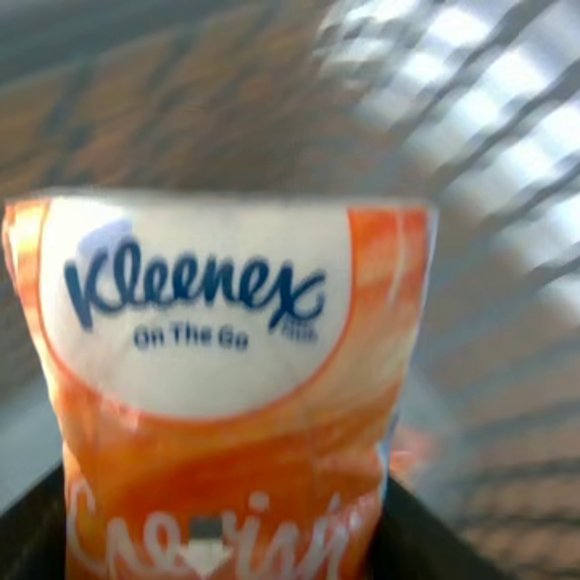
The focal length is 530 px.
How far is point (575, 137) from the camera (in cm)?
22.2
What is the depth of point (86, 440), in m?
0.067
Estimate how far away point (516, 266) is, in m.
0.264
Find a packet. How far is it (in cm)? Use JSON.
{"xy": [221, 311], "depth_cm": 6.3}
